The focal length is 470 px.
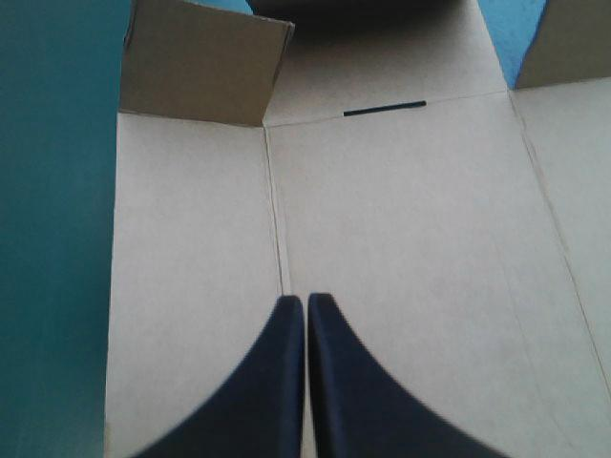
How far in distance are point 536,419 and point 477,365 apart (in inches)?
1.64

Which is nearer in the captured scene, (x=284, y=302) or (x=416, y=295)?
(x=284, y=302)

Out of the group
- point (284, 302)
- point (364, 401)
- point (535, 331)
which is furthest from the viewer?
point (535, 331)

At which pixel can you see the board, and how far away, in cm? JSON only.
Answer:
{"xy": [410, 239], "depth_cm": 31.6}

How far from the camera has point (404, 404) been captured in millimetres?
71

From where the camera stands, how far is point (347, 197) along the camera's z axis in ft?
1.071

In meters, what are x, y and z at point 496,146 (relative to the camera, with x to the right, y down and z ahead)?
(0.140, -0.043, 0.341)

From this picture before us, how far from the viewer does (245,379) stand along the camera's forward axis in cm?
7.9

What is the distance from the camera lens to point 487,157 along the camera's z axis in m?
0.338

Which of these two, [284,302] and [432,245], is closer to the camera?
[284,302]

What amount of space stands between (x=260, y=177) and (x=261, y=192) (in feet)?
0.036

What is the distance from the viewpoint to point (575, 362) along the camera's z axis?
288 mm

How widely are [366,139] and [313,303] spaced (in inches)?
9.76

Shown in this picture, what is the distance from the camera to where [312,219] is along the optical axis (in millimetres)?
320

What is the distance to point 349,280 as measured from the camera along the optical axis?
0.306 metres

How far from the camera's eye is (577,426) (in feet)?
0.903

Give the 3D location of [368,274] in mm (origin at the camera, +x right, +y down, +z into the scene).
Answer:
(44, 45, 307)

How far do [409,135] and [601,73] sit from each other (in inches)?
6.18
